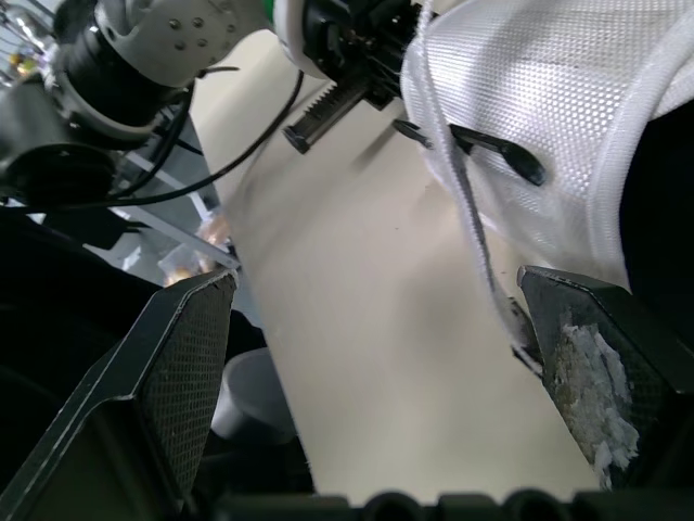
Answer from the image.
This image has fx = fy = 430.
(1) Depth estimate for the surface at 320,237, please. (Unit: m) Round it.
Solution: 0.24 m.
(2) Check whether the distance from the camera to the surface at 611,201 exceeds 0.05 m. True or false?
Solution: True.
(3) What's the z-distance of the surface at 616,272 from the camera in m? Round it.
Solution: 0.10 m.
(4) Measure the surface at 598,333 to the surface at 101,54, straight line. (Unit: m) Round it.
Solution: 0.27 m.
(5) In this picture, how far from the camera is the surface at 101,54 in m? Round it.
Solution: 0.23 m.
